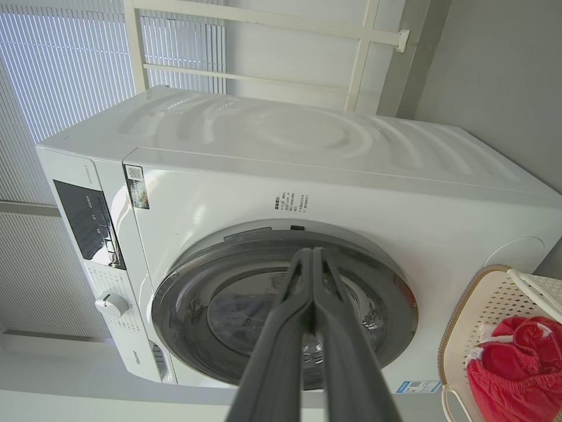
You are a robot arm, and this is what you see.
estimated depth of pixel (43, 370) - 1696 mm.
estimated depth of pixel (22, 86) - 1114 mm.
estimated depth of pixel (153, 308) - 471 mm.
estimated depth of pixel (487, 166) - 480 mm.
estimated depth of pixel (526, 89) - 494 mm.
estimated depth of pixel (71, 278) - 1606 mm.
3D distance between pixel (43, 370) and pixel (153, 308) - 1858 mm.
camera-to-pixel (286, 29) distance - 978 mm.
